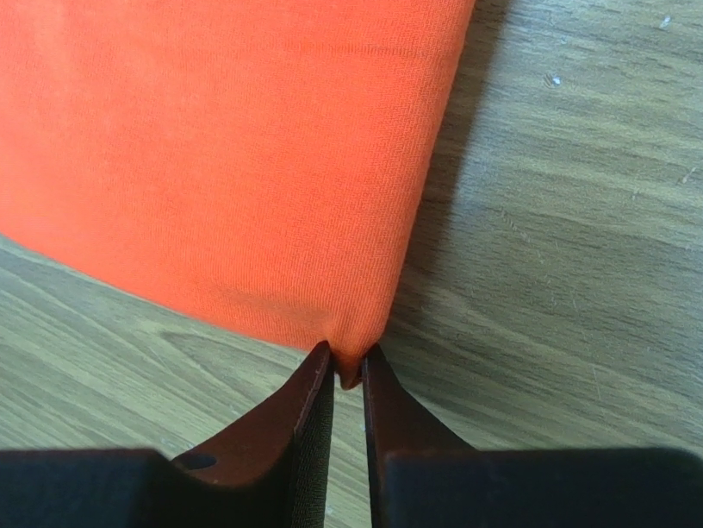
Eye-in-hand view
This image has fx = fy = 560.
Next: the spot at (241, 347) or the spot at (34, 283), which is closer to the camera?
The spot at (241, 347)
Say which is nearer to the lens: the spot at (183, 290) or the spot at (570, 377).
The spot at (570, 377)
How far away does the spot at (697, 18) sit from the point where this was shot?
Approx. 9 cm
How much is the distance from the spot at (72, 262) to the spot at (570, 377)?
Approx. 16 cm
